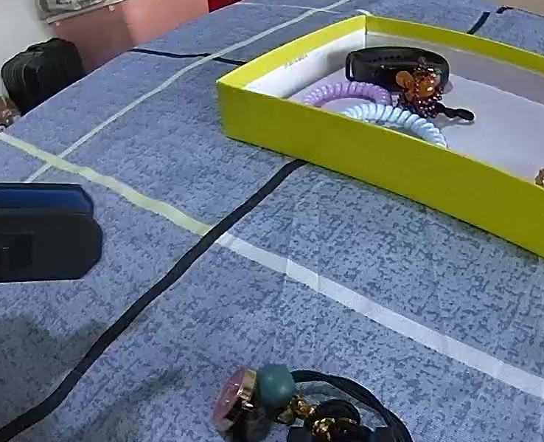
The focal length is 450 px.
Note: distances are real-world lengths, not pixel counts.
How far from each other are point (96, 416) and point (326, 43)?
0.26 m

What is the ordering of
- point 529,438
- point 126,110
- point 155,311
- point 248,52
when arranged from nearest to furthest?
point 529,438
point 155,311
point 126,110
point 248,52

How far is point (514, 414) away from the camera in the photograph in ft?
0.37

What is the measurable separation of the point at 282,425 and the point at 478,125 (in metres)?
0.19

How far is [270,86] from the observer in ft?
0.88

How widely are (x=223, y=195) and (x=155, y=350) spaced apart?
0.09 m

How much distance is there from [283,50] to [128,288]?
171 millimetres

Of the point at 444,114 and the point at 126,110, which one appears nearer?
the point at 444,114

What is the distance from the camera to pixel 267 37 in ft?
1.28

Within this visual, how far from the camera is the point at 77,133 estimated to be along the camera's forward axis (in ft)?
1.00

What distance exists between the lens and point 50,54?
134.0cm

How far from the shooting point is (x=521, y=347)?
0.424 ft

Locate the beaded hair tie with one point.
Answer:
(316, 425)

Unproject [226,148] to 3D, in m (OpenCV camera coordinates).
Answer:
(-0.025, -0.039, 0.242)

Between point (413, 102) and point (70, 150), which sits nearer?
point (413, 102)

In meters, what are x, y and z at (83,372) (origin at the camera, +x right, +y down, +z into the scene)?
(-0.070, 0.051, 0.148)

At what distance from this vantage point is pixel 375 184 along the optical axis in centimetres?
19.7

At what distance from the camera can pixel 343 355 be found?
13.8 centimetres

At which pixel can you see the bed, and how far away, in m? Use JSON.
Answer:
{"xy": [413, 305], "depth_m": 0.149}
